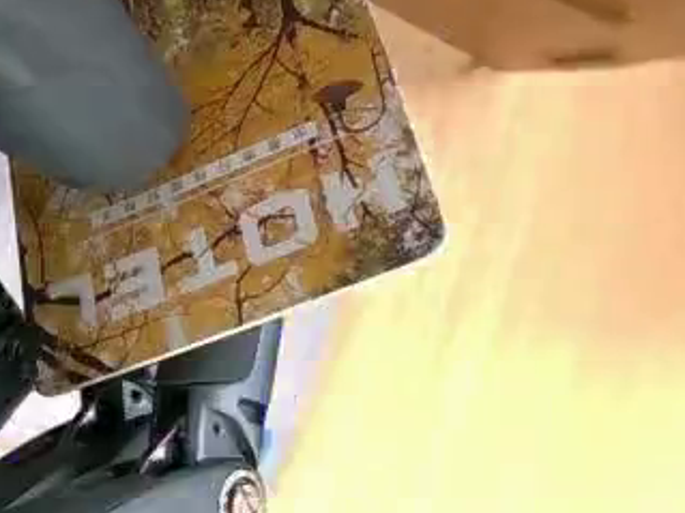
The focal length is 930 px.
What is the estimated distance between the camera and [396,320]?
320mm

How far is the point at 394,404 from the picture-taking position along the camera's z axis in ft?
1.065

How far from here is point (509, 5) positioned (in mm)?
278

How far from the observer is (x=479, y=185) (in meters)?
0.333

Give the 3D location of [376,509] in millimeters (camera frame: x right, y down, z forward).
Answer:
(11, 88, 327)

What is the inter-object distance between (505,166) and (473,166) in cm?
1.5

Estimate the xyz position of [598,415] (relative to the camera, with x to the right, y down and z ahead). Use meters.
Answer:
(0.098, 0.063, 0.388)

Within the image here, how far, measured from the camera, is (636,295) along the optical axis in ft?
1.278

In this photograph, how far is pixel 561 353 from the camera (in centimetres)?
36.9

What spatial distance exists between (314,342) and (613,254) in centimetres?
14.2

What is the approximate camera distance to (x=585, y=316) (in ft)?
1.228

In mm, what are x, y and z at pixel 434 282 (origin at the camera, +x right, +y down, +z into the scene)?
(30, 9, 328)

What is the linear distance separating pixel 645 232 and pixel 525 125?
0.079 meters

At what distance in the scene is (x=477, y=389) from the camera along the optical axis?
1.139 feet

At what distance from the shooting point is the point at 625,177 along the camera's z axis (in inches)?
14.73

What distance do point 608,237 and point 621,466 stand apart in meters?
0.098
